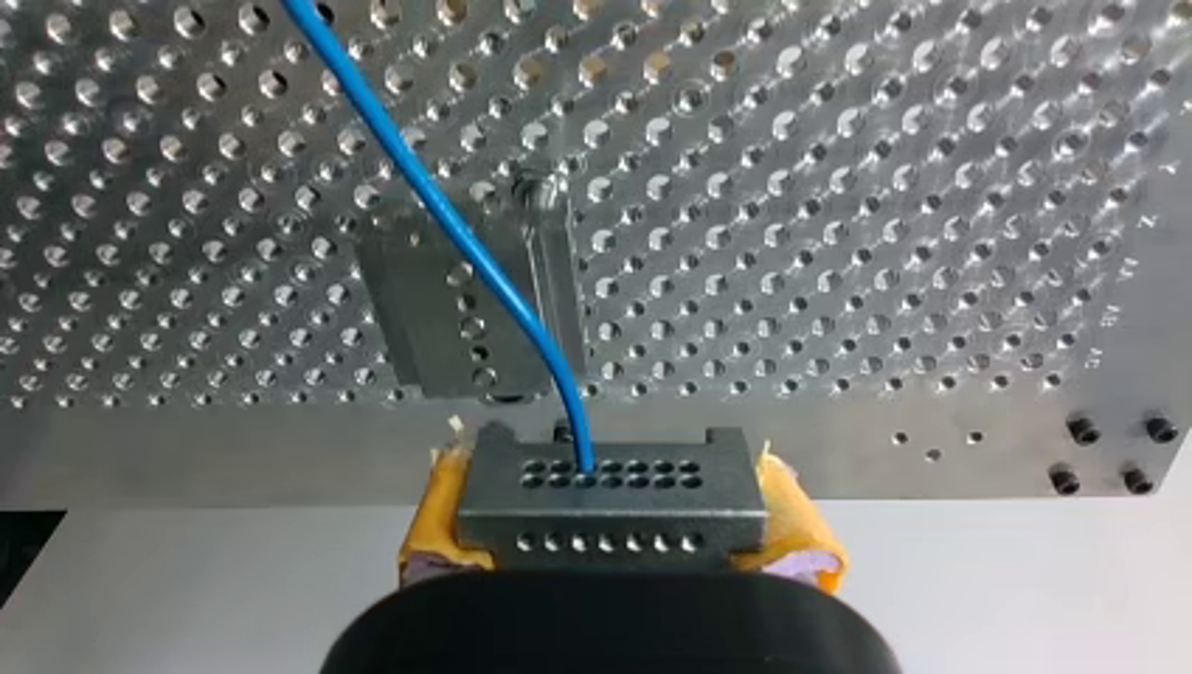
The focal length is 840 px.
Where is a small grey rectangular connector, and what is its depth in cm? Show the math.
Location: (664, 512)
Opposite edges: (465, 495), (763, 502)
Size in pixels = √((763 - 465)² + (502 - 495)²) = 298 px
True size ≈ 4.3 cm
Depth = focal length · true size / size in pixels = 840 · 4.3 / 298 = 12.1 cm
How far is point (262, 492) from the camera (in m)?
0.389
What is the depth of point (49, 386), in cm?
35.1
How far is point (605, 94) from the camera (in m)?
0.264
